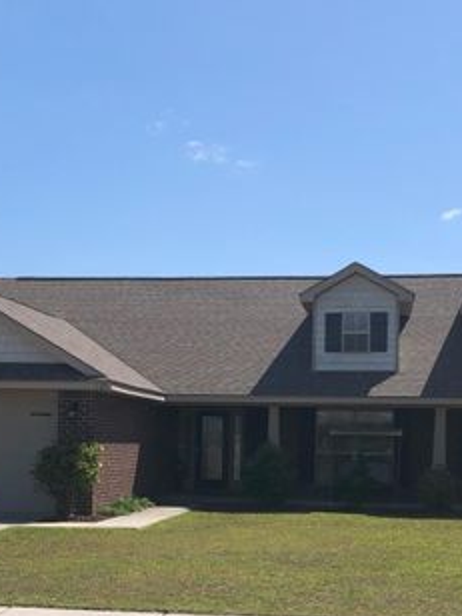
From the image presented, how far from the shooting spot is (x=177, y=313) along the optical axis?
28.2 m

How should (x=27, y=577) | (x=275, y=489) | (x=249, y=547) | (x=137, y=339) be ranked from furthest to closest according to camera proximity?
(x=137, y=339) → (x=275, y=489) → (x=249, y=547) → (x=27, y=577)

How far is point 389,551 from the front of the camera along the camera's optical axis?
560 inches

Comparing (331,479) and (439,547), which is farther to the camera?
(331,479)

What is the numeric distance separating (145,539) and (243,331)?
39.3 ft

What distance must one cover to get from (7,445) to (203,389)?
5440mm

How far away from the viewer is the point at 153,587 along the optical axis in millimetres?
10689

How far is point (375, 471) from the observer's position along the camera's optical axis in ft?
77.7

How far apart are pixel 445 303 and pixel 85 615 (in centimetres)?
1992

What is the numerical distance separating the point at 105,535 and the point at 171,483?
8.61 m

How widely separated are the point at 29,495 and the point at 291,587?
10.2 m

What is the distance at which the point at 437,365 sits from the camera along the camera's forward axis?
2416 centimetres

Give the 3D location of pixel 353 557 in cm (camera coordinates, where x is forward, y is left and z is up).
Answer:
(1346, -167, -339)

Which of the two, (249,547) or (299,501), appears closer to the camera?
(249,547)

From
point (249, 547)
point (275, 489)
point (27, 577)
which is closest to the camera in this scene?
point (27, 577)

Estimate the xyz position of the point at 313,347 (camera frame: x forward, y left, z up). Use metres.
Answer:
(24.70, -2.00, -0.97)

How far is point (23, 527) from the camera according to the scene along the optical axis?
671 inches

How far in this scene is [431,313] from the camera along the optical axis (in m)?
27.0

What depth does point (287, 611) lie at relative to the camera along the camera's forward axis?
30.8 ft

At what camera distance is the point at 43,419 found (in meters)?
19.8

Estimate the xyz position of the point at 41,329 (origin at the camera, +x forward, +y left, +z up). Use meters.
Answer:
(20.82, 3.91, -0.45)

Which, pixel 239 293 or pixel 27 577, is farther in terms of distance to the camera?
pixel 239 293

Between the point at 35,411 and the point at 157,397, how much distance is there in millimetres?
3550
